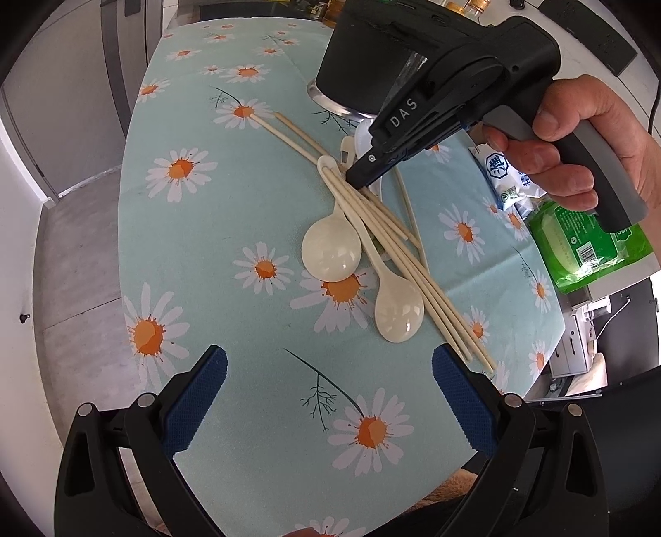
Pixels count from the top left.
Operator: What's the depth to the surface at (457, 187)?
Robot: around 26.9 cm
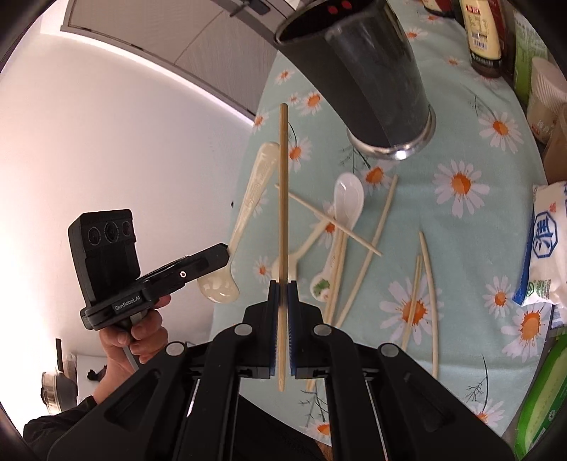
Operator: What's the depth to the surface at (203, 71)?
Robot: around 111.2 cm
